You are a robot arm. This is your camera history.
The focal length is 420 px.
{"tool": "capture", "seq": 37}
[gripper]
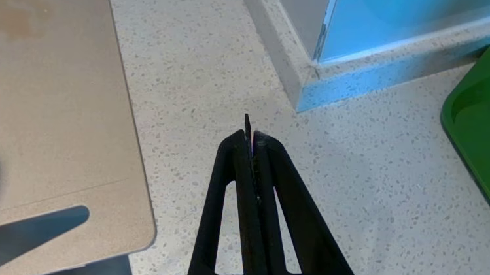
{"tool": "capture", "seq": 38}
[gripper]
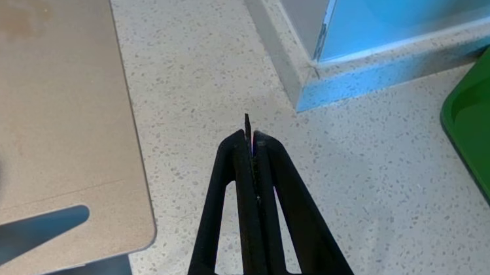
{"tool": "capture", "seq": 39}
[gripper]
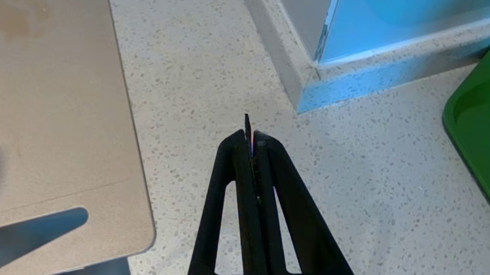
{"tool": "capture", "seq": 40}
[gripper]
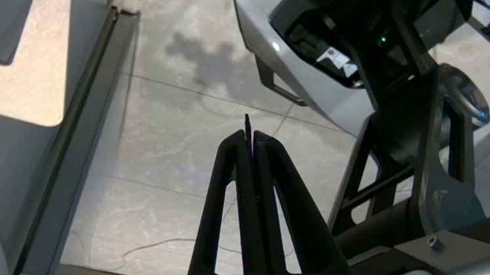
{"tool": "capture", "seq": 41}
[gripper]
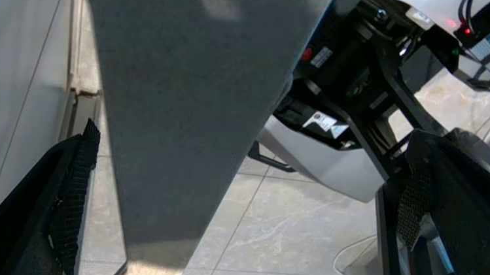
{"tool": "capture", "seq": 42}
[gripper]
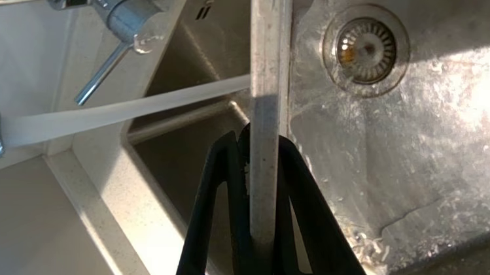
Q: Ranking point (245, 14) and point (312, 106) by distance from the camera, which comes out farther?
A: Point (312, 106)
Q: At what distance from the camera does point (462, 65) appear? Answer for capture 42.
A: 47.9 cm
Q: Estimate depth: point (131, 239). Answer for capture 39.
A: 32.5 cm
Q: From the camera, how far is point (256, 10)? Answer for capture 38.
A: 41.3 cm
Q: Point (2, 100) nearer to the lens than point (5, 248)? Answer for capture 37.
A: Nope
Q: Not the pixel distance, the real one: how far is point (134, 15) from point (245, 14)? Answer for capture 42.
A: 17.3 cm
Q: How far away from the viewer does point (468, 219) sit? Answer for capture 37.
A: 34.5 cm
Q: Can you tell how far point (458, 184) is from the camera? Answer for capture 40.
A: 51.3 cm
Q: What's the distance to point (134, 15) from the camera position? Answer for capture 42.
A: 38.4 cm
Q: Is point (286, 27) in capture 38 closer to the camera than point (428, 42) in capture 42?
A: Yep
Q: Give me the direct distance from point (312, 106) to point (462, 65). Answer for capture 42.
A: 21.5 cm
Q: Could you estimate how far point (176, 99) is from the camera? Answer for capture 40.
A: 145.7 cm
